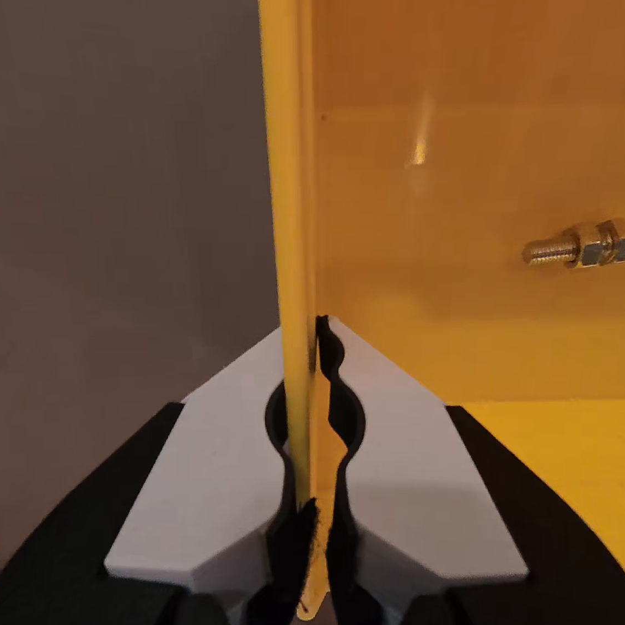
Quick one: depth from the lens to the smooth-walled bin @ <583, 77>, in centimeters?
It's about 16.4 cm away.
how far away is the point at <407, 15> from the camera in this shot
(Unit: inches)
Its depth is about 6.1 in.
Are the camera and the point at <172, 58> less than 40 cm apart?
Yep
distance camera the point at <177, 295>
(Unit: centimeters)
That's 20.3 cm.
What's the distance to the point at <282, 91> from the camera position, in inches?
Approximately 3.0 in.
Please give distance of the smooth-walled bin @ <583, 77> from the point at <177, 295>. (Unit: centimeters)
Somewhere around 17.4 cm.
